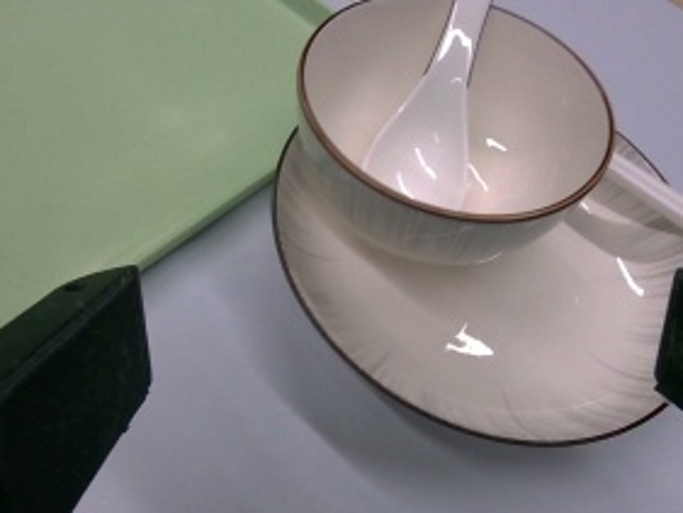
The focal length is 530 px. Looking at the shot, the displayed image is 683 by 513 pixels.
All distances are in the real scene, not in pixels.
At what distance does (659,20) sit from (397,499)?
1.223 feet

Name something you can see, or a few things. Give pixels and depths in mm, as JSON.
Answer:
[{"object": "plate", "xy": [523, 351], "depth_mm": 207}]

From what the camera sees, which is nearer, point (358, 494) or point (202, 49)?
point (358, 494)

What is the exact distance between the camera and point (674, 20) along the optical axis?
1.198 ft

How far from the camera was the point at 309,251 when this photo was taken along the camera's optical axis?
208 millimetres

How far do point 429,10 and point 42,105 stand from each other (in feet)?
0.584

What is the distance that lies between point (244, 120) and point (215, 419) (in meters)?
0.142

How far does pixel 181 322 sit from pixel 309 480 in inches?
2.91

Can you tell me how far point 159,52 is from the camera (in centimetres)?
27.2

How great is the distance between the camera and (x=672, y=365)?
0.277 ft

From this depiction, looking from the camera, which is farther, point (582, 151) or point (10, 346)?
point (582, 151)

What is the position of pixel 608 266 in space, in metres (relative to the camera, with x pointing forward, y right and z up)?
(0.234, 0.121, -0.004)

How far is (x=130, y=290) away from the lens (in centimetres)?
8.5

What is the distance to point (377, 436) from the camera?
0.184 meters

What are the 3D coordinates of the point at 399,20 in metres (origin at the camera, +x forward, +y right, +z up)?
(0.215, 0.024, 0.097)

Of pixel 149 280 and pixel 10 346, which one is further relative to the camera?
pixel 149 280

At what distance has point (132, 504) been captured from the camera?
164 mm

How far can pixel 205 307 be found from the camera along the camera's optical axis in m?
0.203
